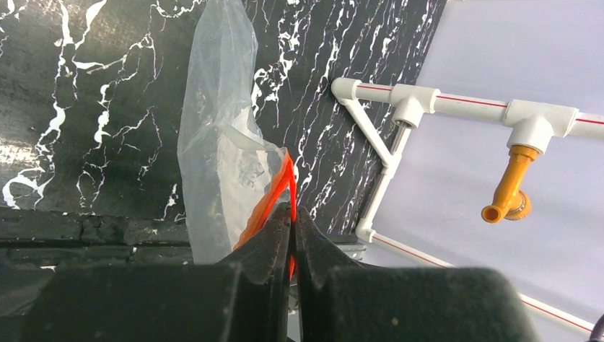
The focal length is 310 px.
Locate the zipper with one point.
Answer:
(276, 189)

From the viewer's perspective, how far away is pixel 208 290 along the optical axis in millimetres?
32

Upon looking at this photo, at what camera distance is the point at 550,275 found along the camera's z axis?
65.8 cm

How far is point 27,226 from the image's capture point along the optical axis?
0.840 ft

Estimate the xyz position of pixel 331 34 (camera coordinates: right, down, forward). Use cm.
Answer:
(4.7, -21.7, 49.7)

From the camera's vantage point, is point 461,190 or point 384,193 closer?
point 461,190

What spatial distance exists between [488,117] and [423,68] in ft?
1.71

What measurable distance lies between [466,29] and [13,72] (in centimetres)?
97.8

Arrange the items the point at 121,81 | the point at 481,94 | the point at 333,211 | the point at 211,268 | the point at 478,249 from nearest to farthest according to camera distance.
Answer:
the point at 211,268 < the point at 121,81 < the point at 333,211 < the point at 478,249 < the point at 481,94

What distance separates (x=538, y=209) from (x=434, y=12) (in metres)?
0.54

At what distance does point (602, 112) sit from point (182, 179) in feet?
2.81

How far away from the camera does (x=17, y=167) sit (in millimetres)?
237

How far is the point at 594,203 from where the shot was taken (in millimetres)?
646

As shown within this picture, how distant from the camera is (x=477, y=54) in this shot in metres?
0.83

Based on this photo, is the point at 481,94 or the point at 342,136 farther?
the point at 481,94

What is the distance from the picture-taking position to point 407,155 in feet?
2.85

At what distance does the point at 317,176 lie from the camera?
1.938ft

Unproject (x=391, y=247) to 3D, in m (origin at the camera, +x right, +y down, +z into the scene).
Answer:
(0.245, 0.209, 0.856)
